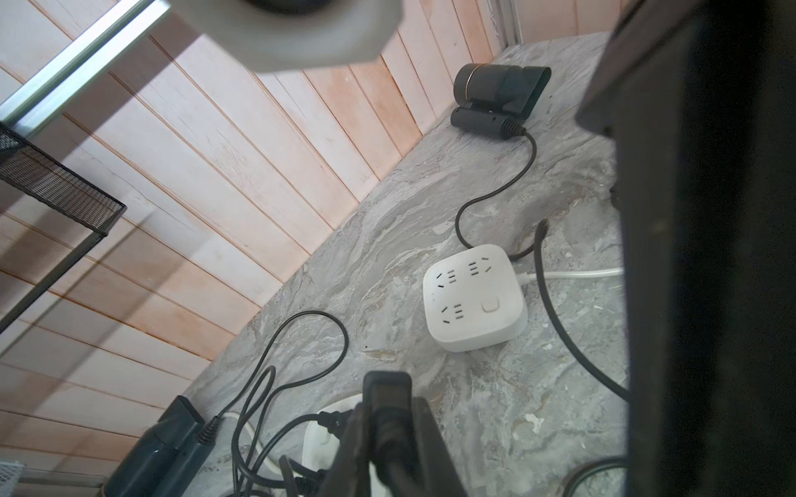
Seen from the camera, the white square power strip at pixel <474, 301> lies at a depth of 10.7 in.
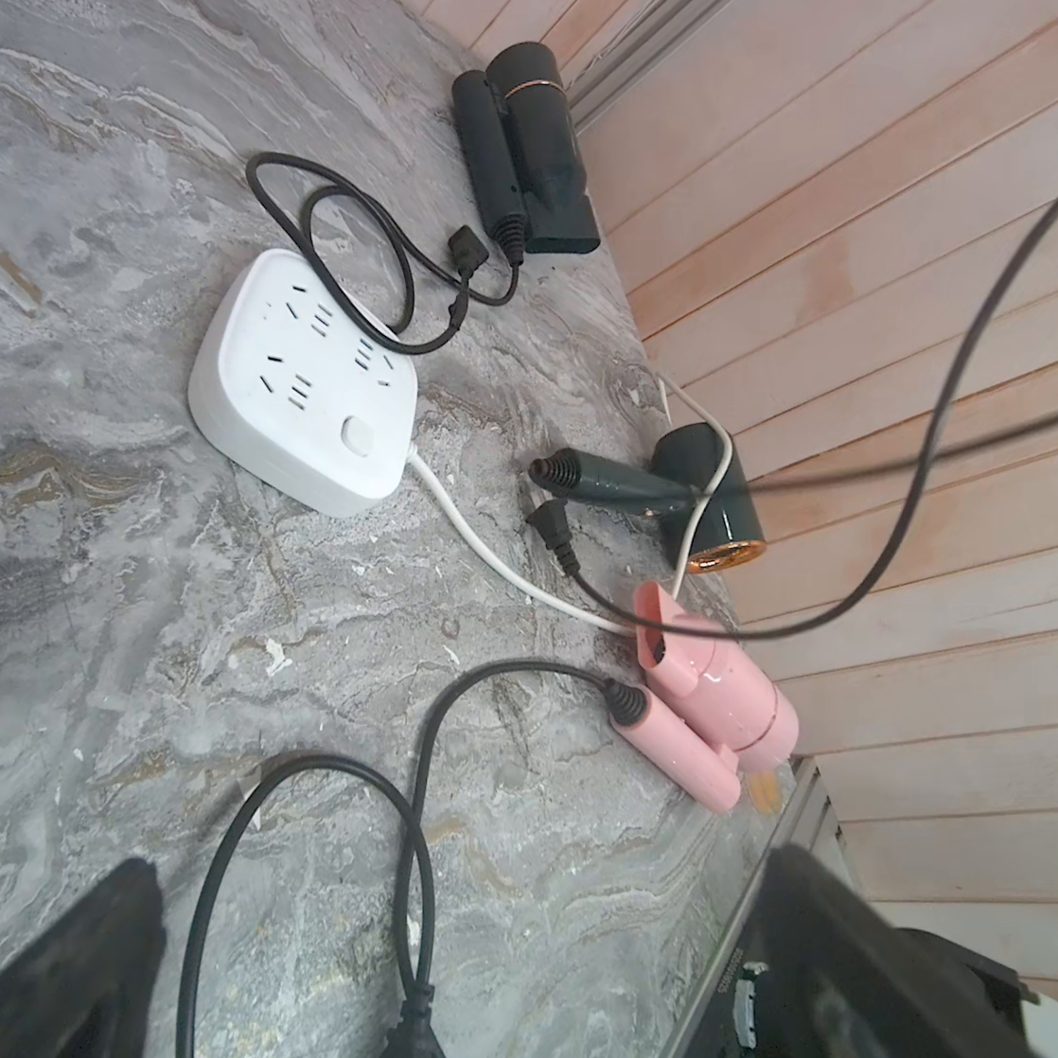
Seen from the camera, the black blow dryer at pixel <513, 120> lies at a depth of 19.6 in.
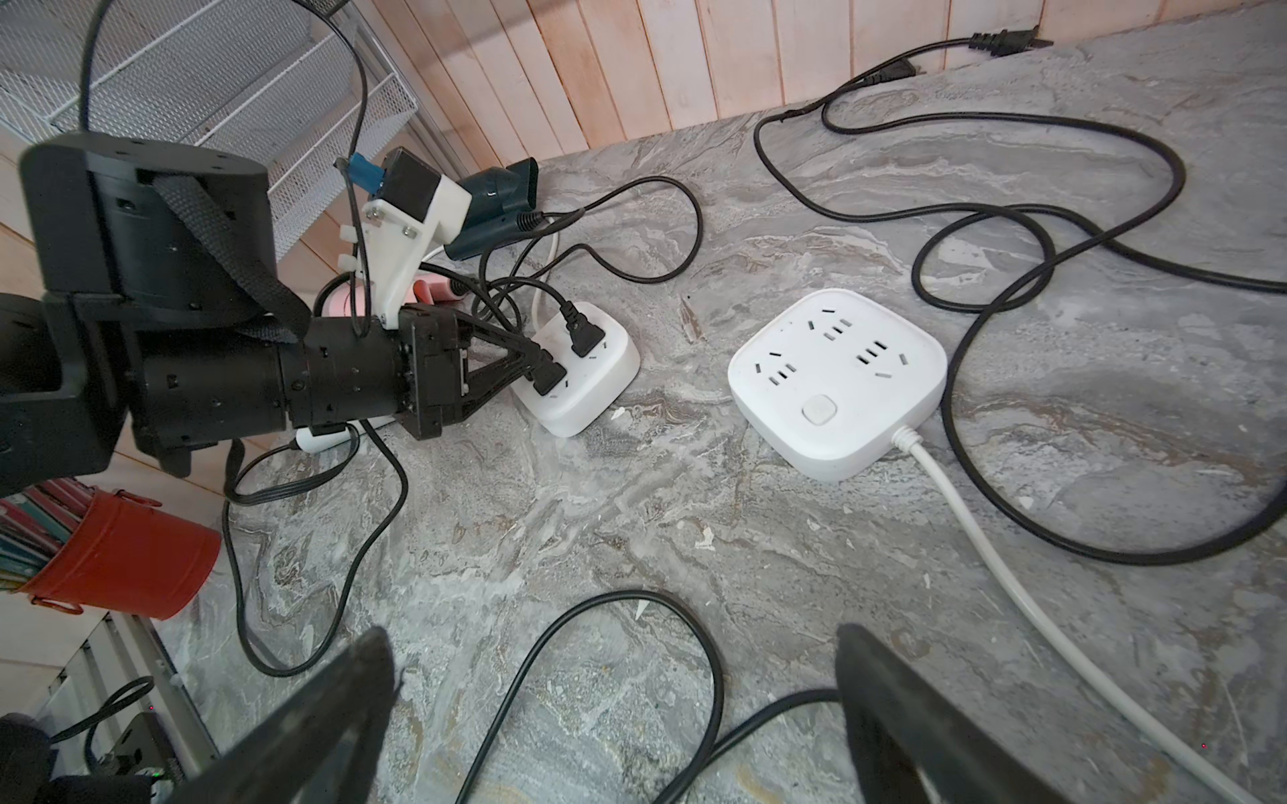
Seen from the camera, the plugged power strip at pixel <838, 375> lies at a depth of 10.3 in.
